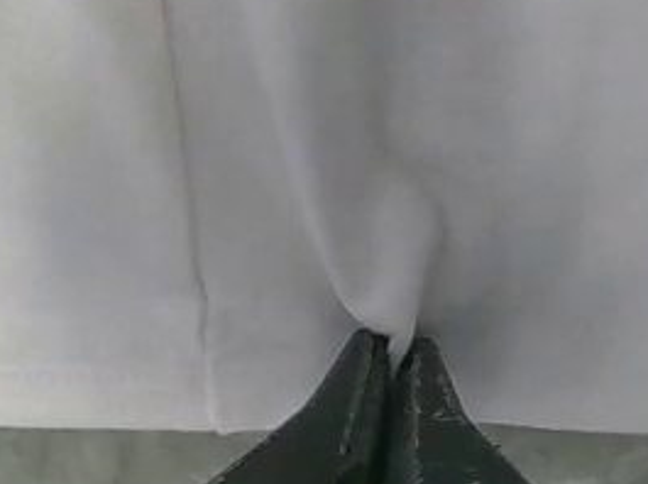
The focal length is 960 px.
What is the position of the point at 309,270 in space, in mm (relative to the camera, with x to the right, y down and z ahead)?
(-2, 4, 148)

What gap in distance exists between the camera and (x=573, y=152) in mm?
134

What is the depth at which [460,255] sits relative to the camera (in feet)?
0.472

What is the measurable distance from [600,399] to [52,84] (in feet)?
0.318

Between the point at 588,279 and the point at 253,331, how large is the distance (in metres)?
0.053

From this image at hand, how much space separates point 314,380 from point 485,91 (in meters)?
0.055

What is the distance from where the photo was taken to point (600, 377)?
15.1 cm

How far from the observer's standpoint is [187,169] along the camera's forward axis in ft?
0.470

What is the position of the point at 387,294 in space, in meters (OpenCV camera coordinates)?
(0.010, 0.008, 0.147)

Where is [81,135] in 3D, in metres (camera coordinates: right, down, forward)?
(-0.034, -0.015, 0.142)

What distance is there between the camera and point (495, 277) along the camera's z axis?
14.4cm

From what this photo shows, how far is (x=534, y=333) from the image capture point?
0.148m

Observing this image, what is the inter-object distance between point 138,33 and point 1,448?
0.266 feet

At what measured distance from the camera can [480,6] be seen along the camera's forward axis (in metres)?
0.127

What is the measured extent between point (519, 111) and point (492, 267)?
25 mm

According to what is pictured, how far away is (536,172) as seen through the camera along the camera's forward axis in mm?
136

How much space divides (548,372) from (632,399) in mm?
15

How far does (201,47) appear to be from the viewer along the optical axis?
134 millimetres
